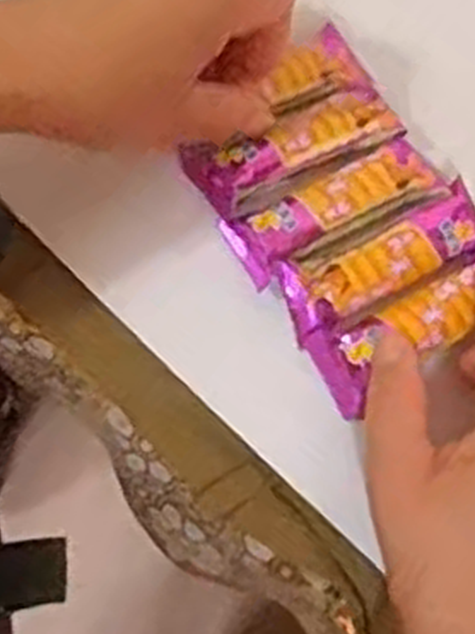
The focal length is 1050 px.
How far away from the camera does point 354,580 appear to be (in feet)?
1.325

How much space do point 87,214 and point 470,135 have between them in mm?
167

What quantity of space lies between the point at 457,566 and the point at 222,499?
102 millimetres

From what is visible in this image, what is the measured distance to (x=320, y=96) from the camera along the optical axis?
1.373ft

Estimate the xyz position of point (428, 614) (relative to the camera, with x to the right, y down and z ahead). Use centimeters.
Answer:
(6.1, 9.4, 34.9)

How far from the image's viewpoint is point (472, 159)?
1.434 feet

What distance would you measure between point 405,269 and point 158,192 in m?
0.102

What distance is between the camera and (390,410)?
36.9 centimetres

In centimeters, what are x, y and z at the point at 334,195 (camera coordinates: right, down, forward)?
(3.7, -4.7, 40.2)

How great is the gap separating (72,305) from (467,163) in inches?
6.82

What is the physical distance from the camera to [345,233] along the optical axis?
410mm

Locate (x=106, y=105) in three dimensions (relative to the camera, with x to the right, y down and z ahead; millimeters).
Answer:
(-44, -71, 346)

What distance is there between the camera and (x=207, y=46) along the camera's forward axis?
35.8 cm

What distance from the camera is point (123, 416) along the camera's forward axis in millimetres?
421

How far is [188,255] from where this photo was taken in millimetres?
414

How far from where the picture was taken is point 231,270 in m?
0.416
